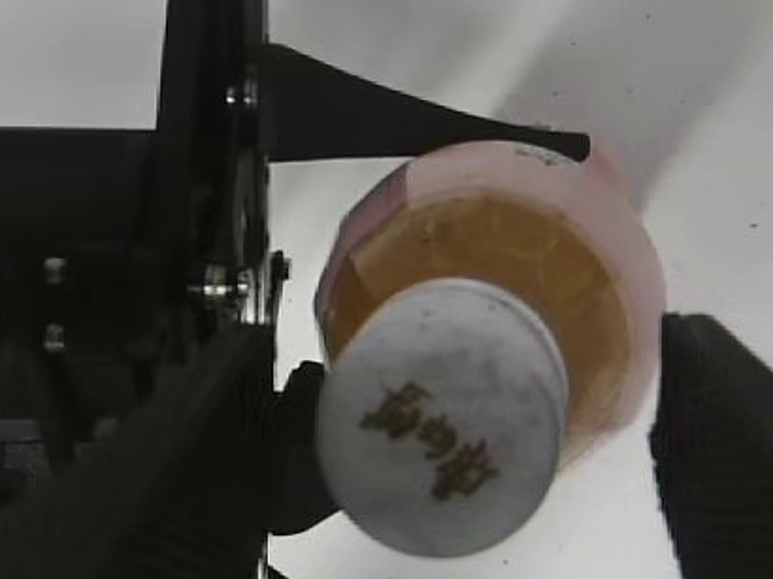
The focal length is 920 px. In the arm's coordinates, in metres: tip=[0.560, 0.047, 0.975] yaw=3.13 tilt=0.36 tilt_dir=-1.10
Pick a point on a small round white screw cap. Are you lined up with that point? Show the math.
Small round white screw cap: at (442, 415)
Where the gripper would land: (468, 386)
Gap right in the image ~ -0.001 m
Gap up in the image ~ 0.002 m
Image right, in the arm's axes = (cos(yaw), sin(yaw)) = (cos(3.13), sin(3.13)) = (-1.000, 0.012)
Image up, in the arm's axes = (-sin(yaw), cos(yaw)) = (-0.012, -1.000)
Move = gap right * image right + gap up * image up = -0.001 * (-1.000, 0.012) + 0.002 * (-0.012, -1.000) = (0.001, -0.002) m
Target = tip + move = (0.560, 0.047) + (0.001, -0.002) = (0.561, 0.045) m
Length of the move = sqrt(0.001**2 + (-0.002)**2) = 0.002 m
Lined up (within 0.02 m)? 0.002 < 0.02, so yes
